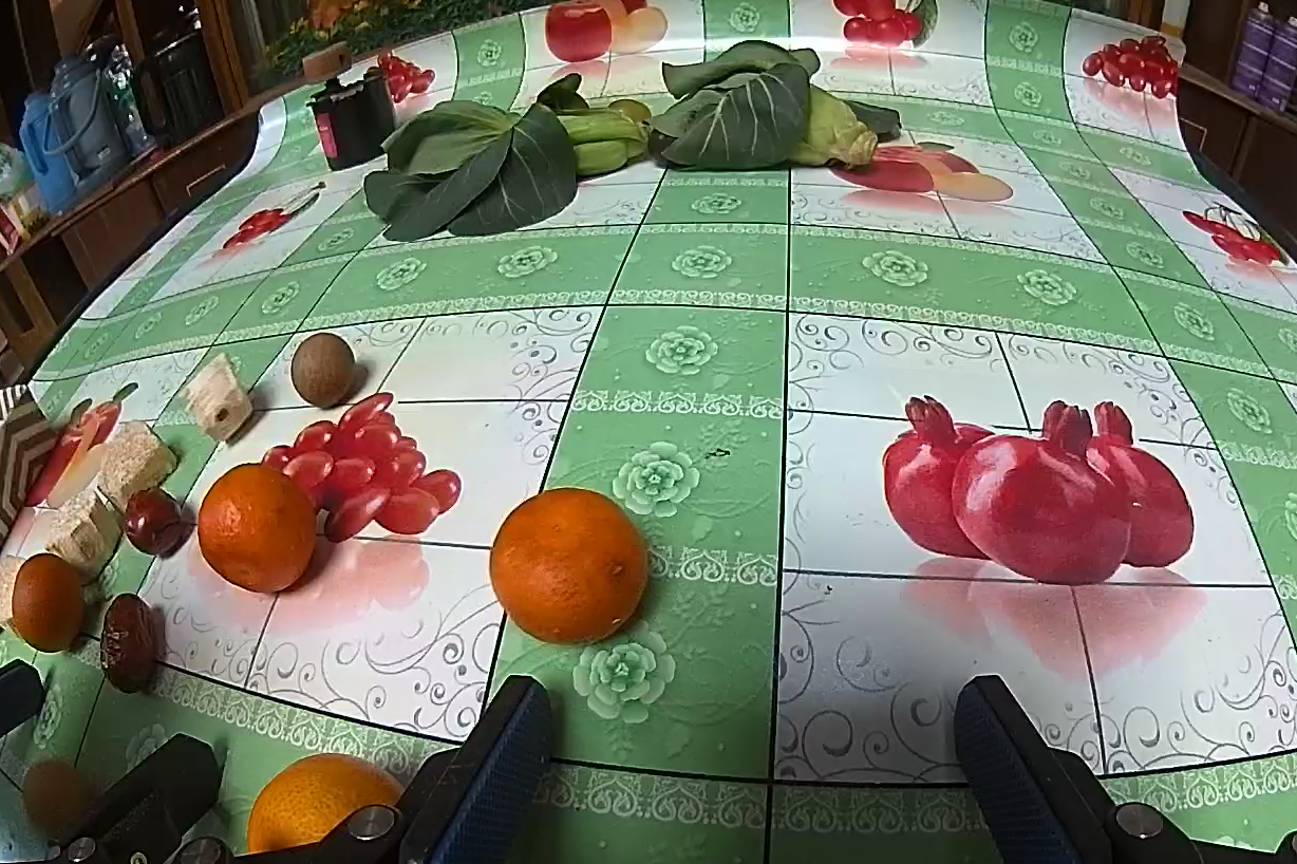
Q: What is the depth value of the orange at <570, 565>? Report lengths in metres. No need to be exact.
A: About 0.11 m
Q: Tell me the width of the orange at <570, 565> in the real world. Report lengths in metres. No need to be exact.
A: About 0.03 m
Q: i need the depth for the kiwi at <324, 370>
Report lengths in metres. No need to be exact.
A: About 0.17 m
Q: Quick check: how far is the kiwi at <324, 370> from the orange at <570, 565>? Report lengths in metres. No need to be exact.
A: About 0.12 m
